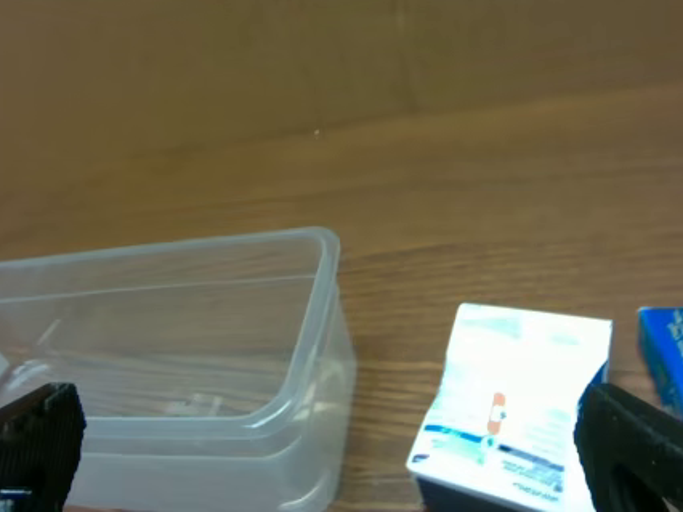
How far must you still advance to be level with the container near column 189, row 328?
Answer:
Around 23.5 cm.
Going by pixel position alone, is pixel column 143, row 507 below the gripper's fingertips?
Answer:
Yes.
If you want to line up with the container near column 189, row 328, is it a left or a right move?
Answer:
Left.
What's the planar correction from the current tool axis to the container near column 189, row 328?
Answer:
Left 9.7 cm; down 15.4 cm.
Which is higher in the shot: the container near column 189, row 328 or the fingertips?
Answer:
The container near column 189, row 328.
